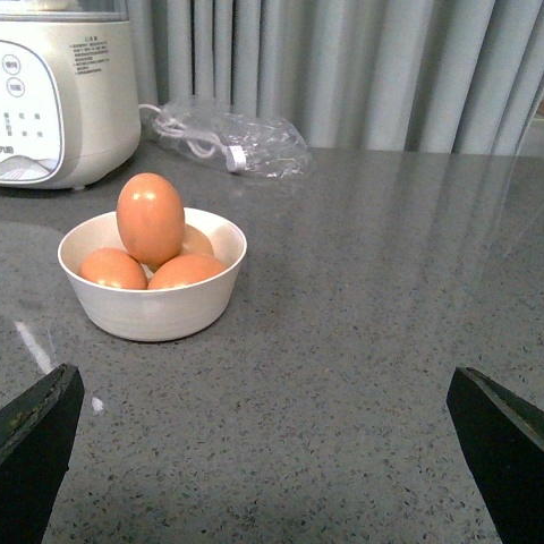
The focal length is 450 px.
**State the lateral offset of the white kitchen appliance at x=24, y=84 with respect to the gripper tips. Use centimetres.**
18.7 centimetres left

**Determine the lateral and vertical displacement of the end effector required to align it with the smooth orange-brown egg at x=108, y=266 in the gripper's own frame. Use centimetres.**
7.6 centimetres left / 6.0 centimetres down

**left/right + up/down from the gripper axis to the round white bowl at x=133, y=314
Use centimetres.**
5.8 centimetres left / 7.6 centimetres down

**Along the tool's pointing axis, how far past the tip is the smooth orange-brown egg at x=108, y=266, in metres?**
0.162 metres

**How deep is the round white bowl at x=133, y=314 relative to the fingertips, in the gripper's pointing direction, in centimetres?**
13.4 centimetres

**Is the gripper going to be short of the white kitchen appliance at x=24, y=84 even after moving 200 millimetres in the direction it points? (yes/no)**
Yes

